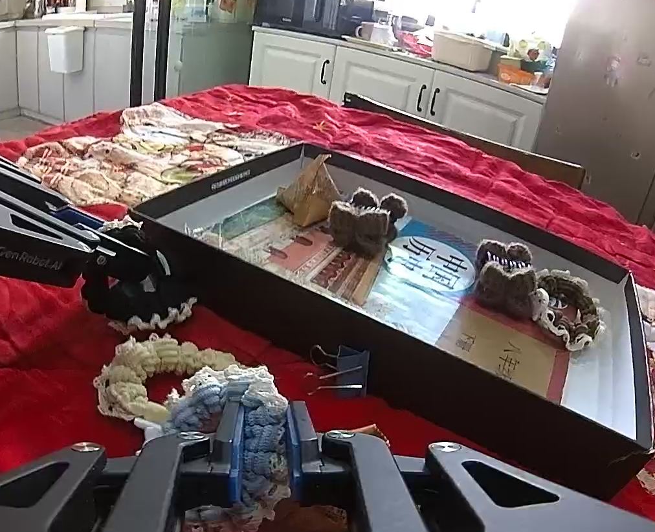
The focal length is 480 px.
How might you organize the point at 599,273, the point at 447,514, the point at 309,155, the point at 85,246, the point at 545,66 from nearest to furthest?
the point at 447,514
the point at 85,246
the point at 599,273
the point at 309,155
the point at 545,66

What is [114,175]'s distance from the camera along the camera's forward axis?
416mm

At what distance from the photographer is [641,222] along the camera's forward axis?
1.231 m

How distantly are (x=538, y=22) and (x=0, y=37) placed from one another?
3542 mm

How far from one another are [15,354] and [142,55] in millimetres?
1943

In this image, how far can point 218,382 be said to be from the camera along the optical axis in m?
0.147

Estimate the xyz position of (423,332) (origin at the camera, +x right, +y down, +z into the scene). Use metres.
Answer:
(0.057, 0.039, 0.281)

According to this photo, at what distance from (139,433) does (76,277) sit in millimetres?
72

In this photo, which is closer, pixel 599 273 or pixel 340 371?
pixel 340 371

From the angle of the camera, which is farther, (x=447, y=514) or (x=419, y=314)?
(x=419, y=314)

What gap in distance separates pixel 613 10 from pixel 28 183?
1.473m

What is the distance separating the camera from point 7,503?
59 mm

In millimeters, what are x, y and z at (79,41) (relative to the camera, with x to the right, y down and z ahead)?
(-1451, -1402, 2427)

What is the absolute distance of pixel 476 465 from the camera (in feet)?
0.268

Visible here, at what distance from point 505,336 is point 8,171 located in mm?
304

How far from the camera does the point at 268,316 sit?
0.252 m

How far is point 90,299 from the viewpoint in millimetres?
225

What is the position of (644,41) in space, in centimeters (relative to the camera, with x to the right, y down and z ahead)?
(92.3, -64.5, 104.5)

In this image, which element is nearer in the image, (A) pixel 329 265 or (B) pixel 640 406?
(B) pixel 640 406

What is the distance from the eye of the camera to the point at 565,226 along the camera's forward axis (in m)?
0.500

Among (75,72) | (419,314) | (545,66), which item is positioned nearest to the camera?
(419,314)

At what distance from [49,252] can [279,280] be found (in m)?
0.112

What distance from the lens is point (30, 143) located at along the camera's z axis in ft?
1.499
